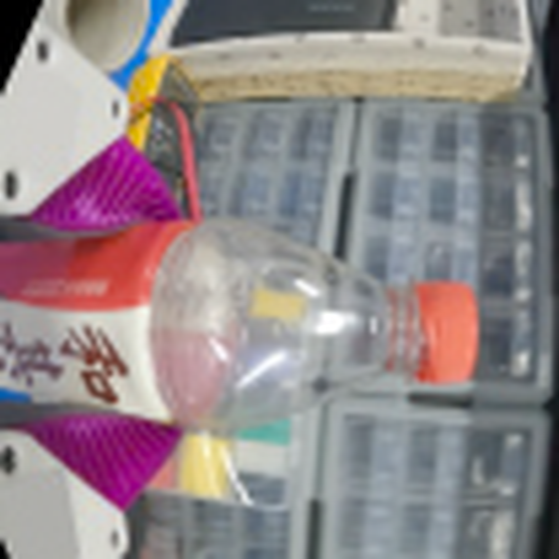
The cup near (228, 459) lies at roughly 329 millimeters from the camera.
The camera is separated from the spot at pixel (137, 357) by 103 millimeters.
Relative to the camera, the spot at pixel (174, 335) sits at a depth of 102 millimeters.
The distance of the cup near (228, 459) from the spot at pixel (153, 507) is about 141 millimeters.
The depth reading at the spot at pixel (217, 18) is 406 millimeters.
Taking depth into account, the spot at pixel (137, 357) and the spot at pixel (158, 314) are 11 millimeters apart.
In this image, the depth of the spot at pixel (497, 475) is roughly 315 millimeters.
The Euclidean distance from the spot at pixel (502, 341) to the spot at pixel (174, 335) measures 317 millimeters.
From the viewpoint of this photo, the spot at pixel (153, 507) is 402 millimeters away.
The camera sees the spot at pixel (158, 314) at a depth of 103 millimeters.
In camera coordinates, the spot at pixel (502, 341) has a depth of 344 millimeters.
